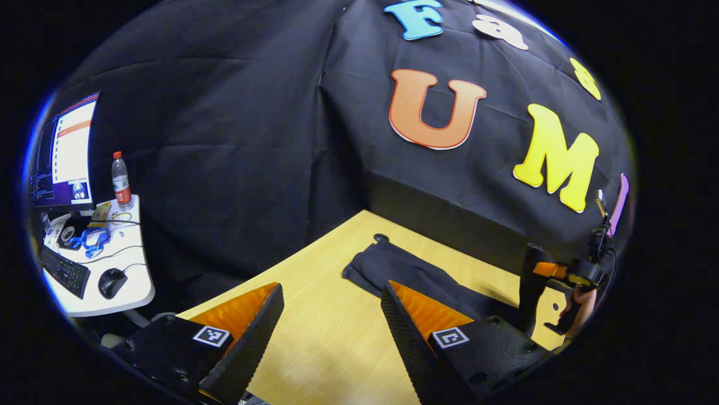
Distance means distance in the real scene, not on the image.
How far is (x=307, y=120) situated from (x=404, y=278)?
2.199 feet

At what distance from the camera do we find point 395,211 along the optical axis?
0.76 m

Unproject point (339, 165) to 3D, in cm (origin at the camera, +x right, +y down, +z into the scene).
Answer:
(-7.5, -16.6, 78.0)

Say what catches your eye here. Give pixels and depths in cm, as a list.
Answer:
- jeans [397, 269]: 47.7 cm
- wooden table [314, 355]: 24.0 cm

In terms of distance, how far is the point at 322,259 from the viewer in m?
0.49

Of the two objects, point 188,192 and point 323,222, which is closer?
point 188,192

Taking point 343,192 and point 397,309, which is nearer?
point 397,309

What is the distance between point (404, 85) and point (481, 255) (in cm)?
73.2

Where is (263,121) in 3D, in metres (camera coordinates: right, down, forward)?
(-0.311, -0.312, 0.576)

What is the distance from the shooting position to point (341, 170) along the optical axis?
78.8 cm

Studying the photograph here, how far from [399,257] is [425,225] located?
0.24 metres

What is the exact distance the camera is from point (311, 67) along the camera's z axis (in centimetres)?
59.7

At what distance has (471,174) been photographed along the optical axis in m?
0.57

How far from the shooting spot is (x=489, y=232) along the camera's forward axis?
59.0 cm

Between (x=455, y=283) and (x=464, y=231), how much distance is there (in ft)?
0.80

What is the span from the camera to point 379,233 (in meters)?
0.68

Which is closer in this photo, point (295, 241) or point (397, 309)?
point (397, 309)

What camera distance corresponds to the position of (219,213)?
0.58 metres
